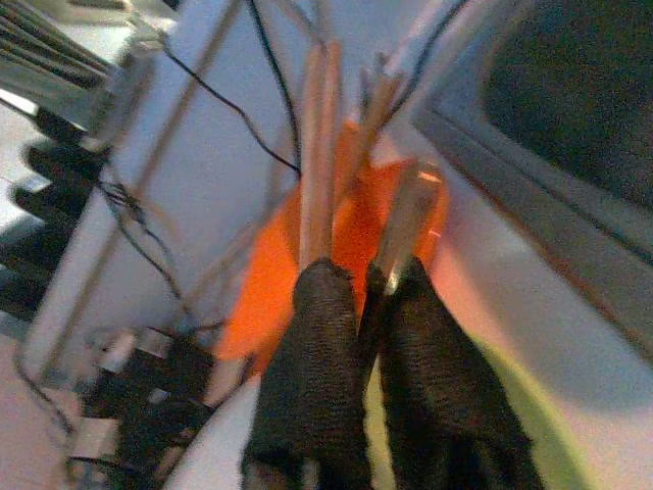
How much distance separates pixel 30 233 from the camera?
0.577 meters

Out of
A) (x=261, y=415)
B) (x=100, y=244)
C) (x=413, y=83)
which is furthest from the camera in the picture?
(x=100, y=244)

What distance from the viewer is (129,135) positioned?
0.431 m

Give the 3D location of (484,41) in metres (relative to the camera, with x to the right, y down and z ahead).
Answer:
(0.130, -0.176, 0.346)

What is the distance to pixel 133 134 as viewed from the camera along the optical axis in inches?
16.95

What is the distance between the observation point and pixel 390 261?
82mm

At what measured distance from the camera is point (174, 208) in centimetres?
49.0

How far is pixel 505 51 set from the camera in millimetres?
324

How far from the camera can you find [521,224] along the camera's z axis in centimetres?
19.5

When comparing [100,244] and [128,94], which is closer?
[128,94]

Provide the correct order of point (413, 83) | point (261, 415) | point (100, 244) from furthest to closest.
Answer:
point (100, 244)
point (413, 83)
point (261, 415)

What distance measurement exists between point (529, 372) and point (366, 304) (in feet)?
0.331

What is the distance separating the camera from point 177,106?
421mm

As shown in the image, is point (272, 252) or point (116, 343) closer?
point (272, 252)

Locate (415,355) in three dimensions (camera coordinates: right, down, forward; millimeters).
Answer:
(14, 17, 66)

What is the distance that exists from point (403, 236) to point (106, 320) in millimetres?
611

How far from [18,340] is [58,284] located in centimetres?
17.9

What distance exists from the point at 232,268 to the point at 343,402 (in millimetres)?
490

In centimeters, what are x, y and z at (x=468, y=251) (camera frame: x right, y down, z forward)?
(7.4, 0.2, 22.0)

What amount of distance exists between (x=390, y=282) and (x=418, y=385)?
0.024m

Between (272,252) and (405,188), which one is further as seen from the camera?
(272,252)

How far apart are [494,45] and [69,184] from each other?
0.518 meters

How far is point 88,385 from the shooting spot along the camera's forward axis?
0.524 meters
